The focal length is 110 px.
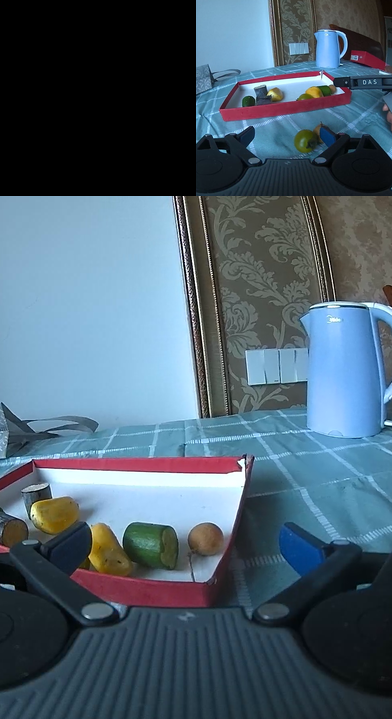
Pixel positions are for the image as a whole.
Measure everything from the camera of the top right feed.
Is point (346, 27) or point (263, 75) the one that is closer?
point (263, 75)

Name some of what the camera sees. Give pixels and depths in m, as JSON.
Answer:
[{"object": "round green fruit", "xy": [305, 142], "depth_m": 0.144}, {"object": "teal checked desk", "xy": [273, 128], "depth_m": 0.209}, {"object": "shallow red cardboard box", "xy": [282, 109], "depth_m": 0.233}]

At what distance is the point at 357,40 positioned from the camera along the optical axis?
3.839 feet

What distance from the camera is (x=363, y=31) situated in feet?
4.31

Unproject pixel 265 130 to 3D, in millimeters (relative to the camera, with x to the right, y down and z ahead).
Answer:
(-54, 62, 204)

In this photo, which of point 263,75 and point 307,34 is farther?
point 307,34

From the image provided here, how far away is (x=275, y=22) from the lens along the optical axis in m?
0.64

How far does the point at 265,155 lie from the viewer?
150 millimetres

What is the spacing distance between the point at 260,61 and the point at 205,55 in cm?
40.7

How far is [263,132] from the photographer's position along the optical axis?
0.20 meters

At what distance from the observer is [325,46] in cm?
59.2

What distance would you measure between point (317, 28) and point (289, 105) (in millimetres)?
883

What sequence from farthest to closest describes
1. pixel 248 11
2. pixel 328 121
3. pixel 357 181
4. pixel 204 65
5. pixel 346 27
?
pixel 346 27, pixel 248 11, pixel 204 65, pixel 328 121, pixel 357 181

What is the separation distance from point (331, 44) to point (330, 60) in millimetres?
96

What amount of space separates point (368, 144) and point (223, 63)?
81.2cm

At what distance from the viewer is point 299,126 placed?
0.21 m

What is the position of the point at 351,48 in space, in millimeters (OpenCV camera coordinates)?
(676, -572, 1108)

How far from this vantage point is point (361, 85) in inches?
5.91
